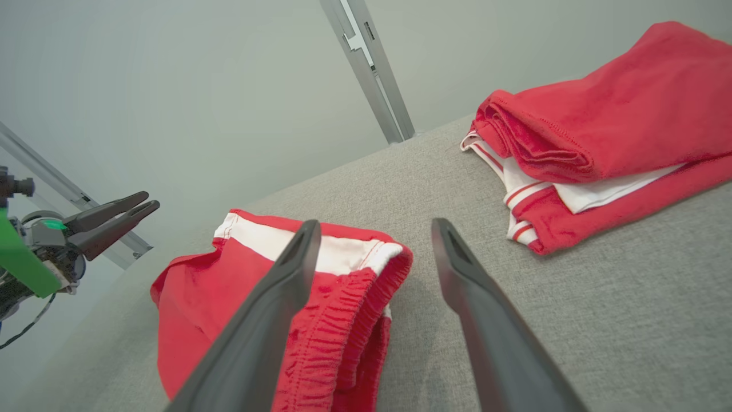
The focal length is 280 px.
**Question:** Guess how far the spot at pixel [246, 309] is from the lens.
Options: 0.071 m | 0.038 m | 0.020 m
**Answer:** 0.071 m

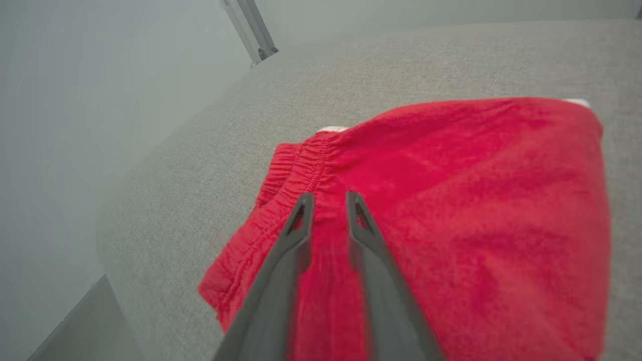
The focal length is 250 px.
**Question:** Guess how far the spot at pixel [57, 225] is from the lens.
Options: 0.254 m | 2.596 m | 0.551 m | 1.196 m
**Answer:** 0.551 m

